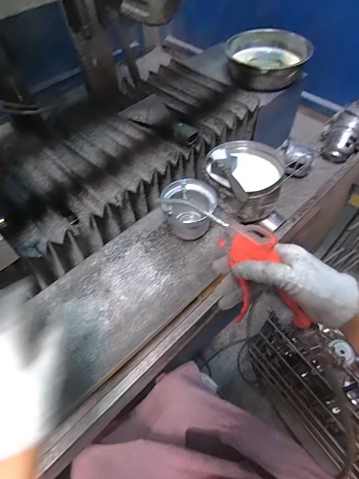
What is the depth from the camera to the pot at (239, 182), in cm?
60.0
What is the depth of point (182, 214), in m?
0.505
